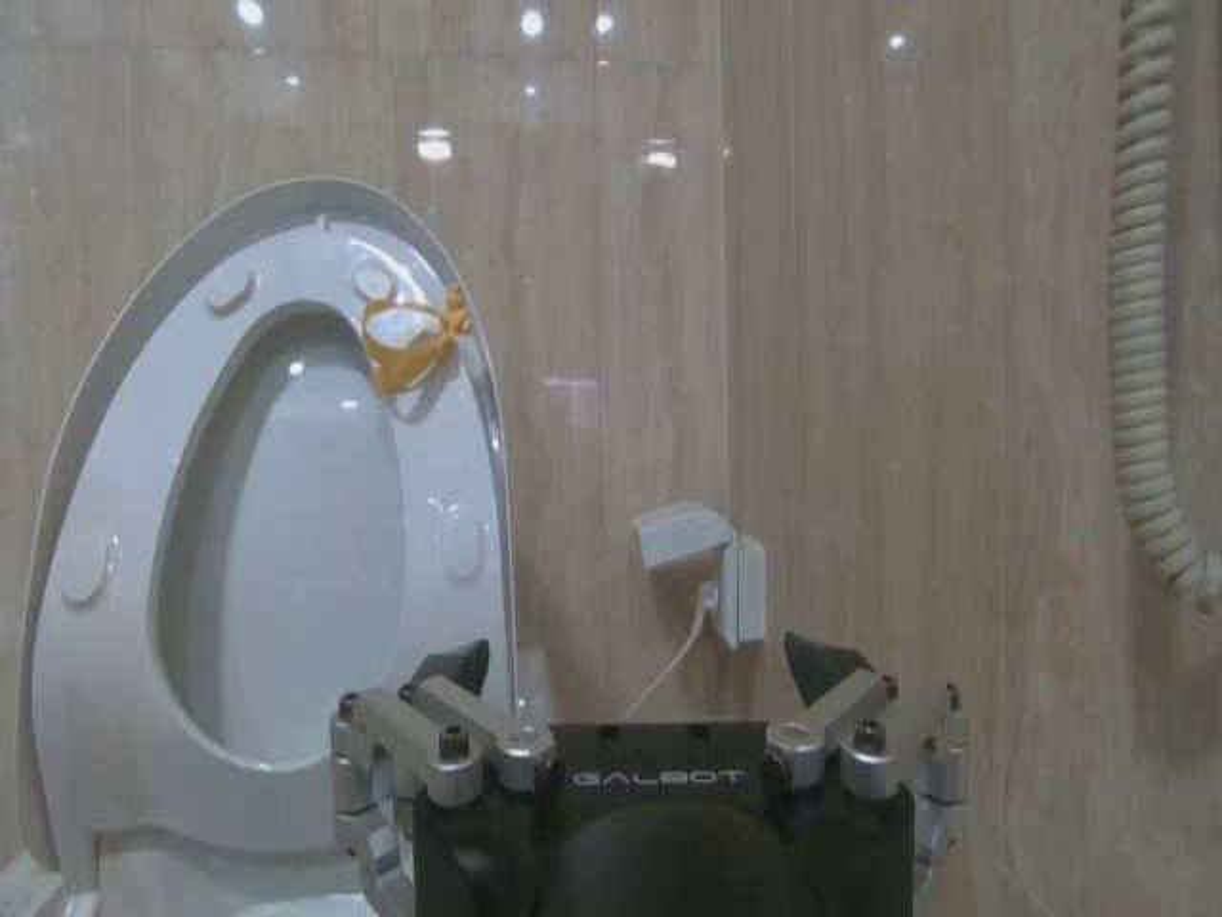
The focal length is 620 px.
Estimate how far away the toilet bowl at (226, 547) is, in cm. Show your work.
True size ≈ 39.5 cm
Edge pixels: (35, 549), (509, 545)
Apparent size = √((509 − 35)² + (549 − 545)²) = 474 px
Distance = focal length × true size / apparent size = 620 × 39.5 / 474 = 51.7 cm
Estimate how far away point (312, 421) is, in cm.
58.0
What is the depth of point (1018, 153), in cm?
33.4
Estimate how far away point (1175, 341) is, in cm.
25.0
